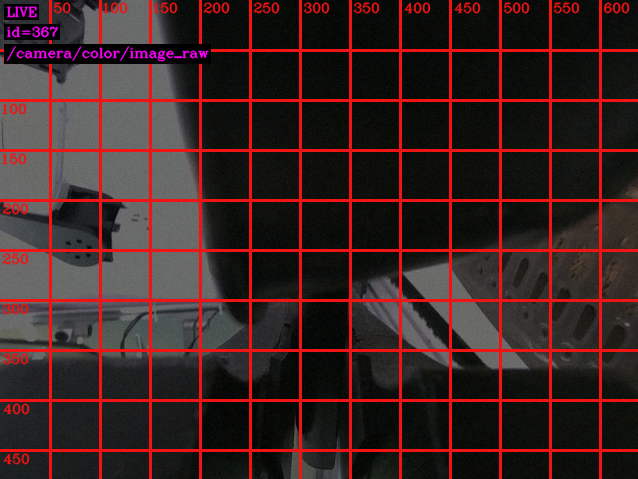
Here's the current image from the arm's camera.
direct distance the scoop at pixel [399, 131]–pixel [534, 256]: 8.0 inches.
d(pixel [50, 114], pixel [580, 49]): 18.8 inches.
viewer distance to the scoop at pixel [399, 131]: 2.2 inches.
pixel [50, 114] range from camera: 15.6 inches.
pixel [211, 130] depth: 2.1 inches.
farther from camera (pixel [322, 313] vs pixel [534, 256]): Pixel [534, 256].
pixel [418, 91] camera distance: 2.1 inches.
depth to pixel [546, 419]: 1.4 inches.
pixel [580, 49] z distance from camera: 2.1 inches.
